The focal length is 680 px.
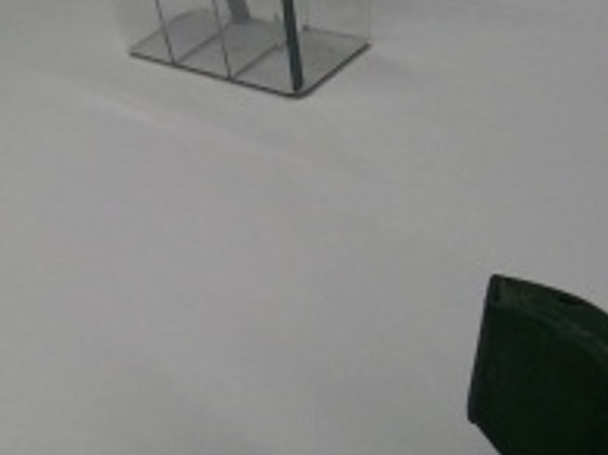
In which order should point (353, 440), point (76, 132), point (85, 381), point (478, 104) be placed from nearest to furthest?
point (353, 440)
point (85, 381)
point (478, 104)
point (76, 132)

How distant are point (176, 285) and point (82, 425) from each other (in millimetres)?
60

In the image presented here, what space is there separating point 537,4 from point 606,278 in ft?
0.598

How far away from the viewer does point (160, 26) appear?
345 mm

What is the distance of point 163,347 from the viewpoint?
0.211m

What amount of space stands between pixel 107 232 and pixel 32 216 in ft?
0.134

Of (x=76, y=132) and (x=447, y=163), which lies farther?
(x=76, y=132)

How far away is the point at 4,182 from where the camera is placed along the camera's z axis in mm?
298

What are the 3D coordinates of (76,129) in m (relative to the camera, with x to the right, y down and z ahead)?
(-0.113, -0.049, 0.325)

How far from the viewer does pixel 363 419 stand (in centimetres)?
18.5

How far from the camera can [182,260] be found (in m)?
0.242

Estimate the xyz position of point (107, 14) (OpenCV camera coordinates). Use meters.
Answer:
(-0.128, -0.140, 0.432)

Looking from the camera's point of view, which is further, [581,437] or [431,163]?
[431,163]

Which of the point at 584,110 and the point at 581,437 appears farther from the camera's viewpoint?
the point at 584,110

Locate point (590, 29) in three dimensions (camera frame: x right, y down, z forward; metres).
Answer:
(0.120, -0.085, 0.326)

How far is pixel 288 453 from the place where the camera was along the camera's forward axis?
7.04 inches

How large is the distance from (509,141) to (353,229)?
0.232 ft

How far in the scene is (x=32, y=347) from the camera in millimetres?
217

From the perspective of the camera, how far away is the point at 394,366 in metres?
0.197

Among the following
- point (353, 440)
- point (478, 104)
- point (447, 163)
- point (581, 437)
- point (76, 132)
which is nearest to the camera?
point (581, 437)

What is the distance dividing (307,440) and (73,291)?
4.16 inches

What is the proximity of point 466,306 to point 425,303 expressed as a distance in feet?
0.037

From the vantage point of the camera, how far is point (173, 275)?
23.6 cm
